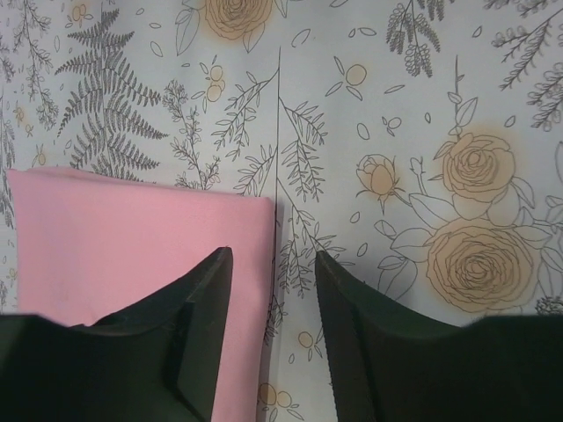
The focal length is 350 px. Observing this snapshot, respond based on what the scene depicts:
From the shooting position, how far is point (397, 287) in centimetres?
15.7

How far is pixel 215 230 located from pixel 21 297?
18.0 cm

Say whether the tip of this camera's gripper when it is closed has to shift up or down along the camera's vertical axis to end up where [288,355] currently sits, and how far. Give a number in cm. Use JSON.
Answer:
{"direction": "down", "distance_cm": 5.8}

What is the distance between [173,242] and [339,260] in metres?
0.089

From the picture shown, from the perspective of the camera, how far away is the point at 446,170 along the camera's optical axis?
0.144m

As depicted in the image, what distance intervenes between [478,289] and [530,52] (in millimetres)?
94

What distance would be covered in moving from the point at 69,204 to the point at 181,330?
189 millimetres

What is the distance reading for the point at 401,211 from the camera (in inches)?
6.01

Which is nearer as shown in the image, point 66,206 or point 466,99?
point 466,99

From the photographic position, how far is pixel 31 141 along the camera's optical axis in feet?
0.855

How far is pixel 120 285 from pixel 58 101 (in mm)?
142

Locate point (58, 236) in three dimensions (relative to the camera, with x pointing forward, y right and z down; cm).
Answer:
(22.9, -14.5, 1.5)

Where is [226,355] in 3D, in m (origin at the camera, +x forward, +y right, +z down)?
(0.177, -0.025, 0.073)

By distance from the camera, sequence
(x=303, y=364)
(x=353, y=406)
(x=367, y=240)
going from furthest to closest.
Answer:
(x=303, y=364) > (x=367, y=240) > (x=353, y=406)

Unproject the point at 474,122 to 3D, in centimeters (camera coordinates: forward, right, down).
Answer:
(13.8, 8.1, -3.7)

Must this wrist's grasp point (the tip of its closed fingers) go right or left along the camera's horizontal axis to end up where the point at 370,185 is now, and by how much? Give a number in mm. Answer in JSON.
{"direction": "right", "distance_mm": 45}

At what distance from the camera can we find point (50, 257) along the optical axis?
23.5cm

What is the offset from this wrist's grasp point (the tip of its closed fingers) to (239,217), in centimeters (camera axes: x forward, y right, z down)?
(2.2, -1.6, -1.6)

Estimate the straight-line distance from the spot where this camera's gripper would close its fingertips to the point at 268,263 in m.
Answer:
0.026

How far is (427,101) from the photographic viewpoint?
0.144 m

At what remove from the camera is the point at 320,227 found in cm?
16.9

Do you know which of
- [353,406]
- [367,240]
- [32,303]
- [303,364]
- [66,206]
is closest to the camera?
[353,406]

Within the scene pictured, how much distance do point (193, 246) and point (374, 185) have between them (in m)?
0.097

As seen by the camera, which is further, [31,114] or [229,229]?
[31,114]

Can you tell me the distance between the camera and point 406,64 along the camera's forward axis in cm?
14.6

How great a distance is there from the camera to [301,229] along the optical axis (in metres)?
0.174

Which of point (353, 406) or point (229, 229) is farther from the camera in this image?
point (229, 229)
